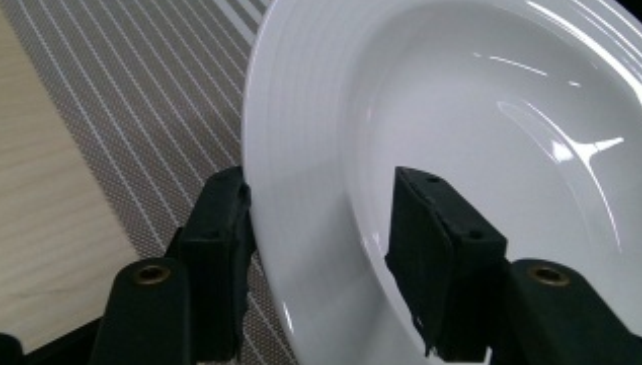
How much extra distance from the camera does the placemat at 132,71 have compared with the plate at 489,122? 9 cm
How much extra distance from the camera does point 86,159 have compared with point 568,254? 4 cm
How much extra distance from the camera does point 586,224 have compared with point 347,181? 8 cm
How much extra distance from the camera does point 106,157 have compared with point 100,262? 3 cm
If I'm looking through this camera, how far away is point 33,323? 17 cm
